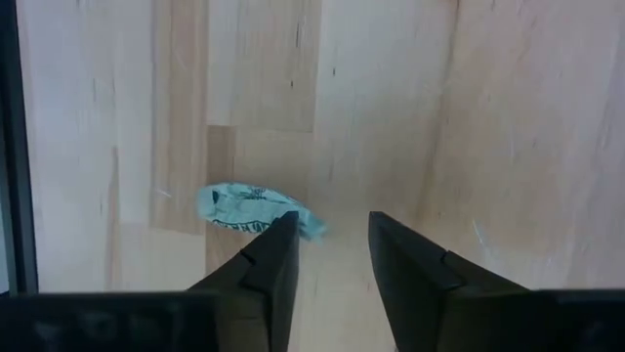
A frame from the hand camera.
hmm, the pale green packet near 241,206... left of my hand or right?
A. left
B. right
A.
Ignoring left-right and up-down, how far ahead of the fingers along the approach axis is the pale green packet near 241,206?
10 mm
